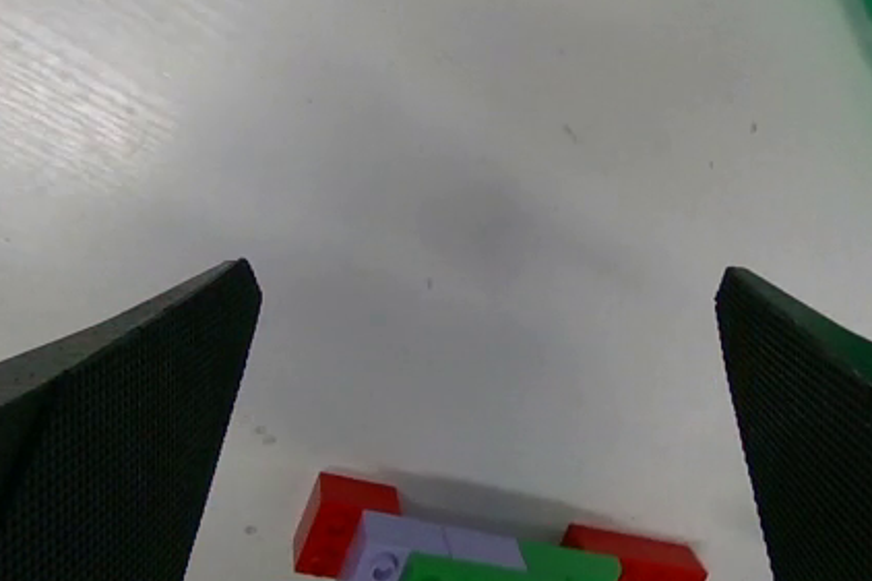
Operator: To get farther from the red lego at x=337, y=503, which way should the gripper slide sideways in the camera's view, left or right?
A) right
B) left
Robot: A
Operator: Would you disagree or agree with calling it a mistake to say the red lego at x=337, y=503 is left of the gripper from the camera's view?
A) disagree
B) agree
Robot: A
